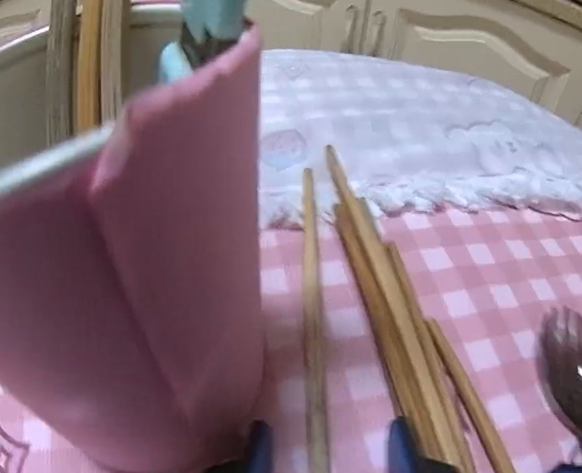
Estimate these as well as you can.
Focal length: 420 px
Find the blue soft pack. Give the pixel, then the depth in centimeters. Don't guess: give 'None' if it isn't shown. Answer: None
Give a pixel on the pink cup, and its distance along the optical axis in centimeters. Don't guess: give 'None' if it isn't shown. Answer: (54, 294), 4.8 cm
